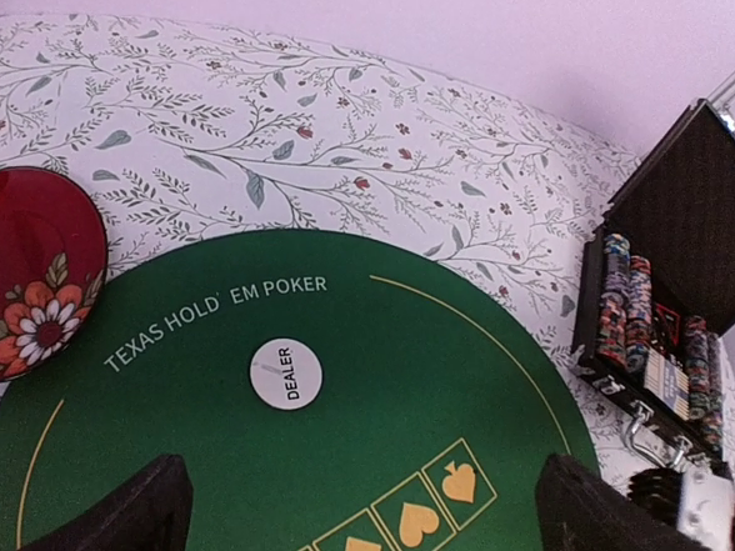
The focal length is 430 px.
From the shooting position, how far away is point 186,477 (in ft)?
0.314

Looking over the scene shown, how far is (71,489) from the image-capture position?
180mm

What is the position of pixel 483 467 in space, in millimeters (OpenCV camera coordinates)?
(86, 143, 288)

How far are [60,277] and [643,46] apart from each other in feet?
2.570

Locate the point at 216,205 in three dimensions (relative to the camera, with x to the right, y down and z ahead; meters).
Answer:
(-0.114, -0.053, 0.307)

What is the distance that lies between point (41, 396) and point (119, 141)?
0.684 ft

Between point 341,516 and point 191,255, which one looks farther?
point 191,255

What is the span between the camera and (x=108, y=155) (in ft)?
0.940

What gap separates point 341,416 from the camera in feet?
0.879

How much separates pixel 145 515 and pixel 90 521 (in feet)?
0.047

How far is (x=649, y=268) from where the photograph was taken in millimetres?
447

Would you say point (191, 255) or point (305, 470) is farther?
point (191, 255)

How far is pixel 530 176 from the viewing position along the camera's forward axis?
50.2 cm

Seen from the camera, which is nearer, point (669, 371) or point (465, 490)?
point (465, 490)

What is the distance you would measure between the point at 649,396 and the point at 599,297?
0.382 ft

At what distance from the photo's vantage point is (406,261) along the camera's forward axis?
35.1cm

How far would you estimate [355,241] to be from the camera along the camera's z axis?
0.340 m
